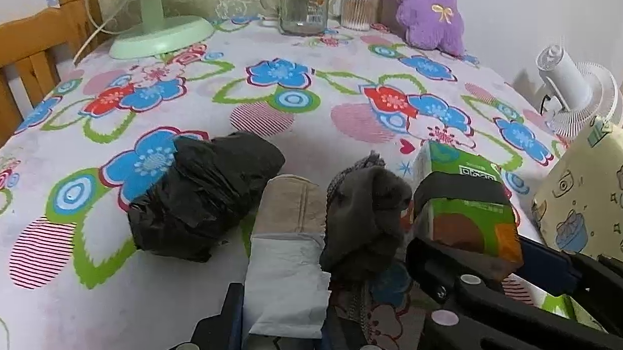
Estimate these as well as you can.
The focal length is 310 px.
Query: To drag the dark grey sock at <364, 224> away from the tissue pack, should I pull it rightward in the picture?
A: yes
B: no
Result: B
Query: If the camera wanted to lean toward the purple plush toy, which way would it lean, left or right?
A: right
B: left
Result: A
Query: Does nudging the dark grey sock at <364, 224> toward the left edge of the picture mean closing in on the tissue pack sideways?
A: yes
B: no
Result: B
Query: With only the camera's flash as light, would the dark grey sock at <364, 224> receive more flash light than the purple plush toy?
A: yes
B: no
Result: A
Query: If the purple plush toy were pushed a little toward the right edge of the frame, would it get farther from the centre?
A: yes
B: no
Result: A
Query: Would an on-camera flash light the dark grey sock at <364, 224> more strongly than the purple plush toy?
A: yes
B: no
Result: A
